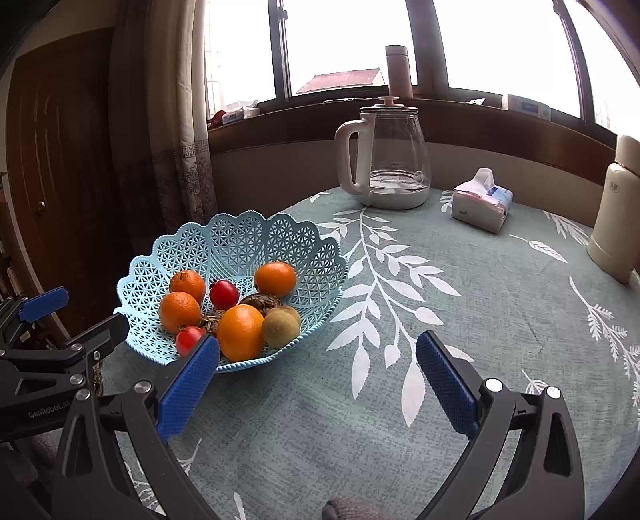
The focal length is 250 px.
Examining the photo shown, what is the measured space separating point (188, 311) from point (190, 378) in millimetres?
126

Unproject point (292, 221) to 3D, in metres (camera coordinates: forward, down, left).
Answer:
(0.285, -0.050, 0.030)

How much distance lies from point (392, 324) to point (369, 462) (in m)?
0.123

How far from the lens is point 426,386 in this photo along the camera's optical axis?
0.496ft

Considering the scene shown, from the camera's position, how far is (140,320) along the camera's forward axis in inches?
6.89

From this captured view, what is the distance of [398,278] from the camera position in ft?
0.853

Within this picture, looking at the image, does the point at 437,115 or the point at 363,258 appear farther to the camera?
the point at 437,115

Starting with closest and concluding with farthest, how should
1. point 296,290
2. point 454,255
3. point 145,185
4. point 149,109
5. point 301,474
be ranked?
point 301,474
point 296,290
point 454,255
point 149,109
point 145,185

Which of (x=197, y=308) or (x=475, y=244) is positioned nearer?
(x=197, y=308)

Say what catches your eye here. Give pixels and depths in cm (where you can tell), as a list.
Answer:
- cream bottle (616, 216)
- tissue pack (482, 204): 32.3 cm
- glass kettle (388, 156)
- light blue lattice basket (239, 239): 29.7 cm

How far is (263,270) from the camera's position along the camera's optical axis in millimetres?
232

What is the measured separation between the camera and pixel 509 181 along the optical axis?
1.477ft

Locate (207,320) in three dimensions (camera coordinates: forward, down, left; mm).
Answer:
(188, 47, 92)

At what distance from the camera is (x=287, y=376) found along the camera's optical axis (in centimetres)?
17.2

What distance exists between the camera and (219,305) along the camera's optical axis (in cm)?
21.9

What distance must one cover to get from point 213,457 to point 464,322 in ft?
0.763

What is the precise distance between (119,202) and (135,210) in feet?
0.534

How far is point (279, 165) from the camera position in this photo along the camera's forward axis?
779 millimetres
